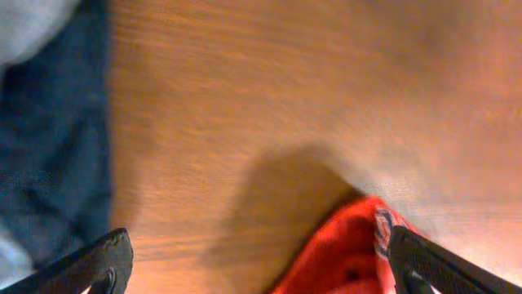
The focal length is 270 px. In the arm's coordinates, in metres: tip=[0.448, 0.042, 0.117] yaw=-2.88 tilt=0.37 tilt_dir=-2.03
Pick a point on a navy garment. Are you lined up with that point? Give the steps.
Navy garment: at (55, 174)
Where the gripper would land: (222, 161)
Gap right in the picture ≈ -0.100 m
Gap up in the picture ≈ 0.006 m (measured parallel to the ground, though from here the point appears below the landing spot)
Picture right, in the arm's axes = (cos(yaw), sin(yaw)) = (cos(-2.88), sin(-2.88)) = (-0.966, -0.259)
Picture up, in the arm's axes = (-sin(yaw), cos(yaw)) = (0.259, -0.966)
Move = gap right · picture right + gap up · picture up = -0.100 · (-0.966, -0.259) + 0.006 · (0.259, -0.966) = (0.098, 0.020) m
Goal = tip + move = (0.448, 0.042) + (0.098, 0.020) = (0.546, 0.062) m
Distance to move = √(0.098² + 0.020²) = 0.100 m
Lined up (within 0.02 m)? 0.100 ≥ 0.02, so no
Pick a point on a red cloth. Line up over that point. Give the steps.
Red cloth: at (341, 265)
Where the gripper would land: (222, 161)
Gap right in the picture ≈ 0.112 m
Gap up in the picture ≈ -0.107 m
Picture right, in the arm's axes = (cos(yaw), sin(yaw)) = (cos(-2.88), sin(-2.88)) = (-0.966, -0.259)
Picture up, in the arm's axes = (-sin(yaw), cos(yaw)) = (0.259, -0.966)
Move = gap right · picture right + gap up · picture up = 0.112 · (-0.966, -0.259) + (-0.107) · (0.259, -0.966) = (-0.136, 0.074) m
Goal = tip + move = (0.448, 0.042) + (-0.136, 0.074) = (0.312, 0.116) m
Distance to move = √((-0.136)² + 0.074²) = 0.155 m
Lined up to begin with (within 0.02 m)? 0.155 ≥ 0.02, so no
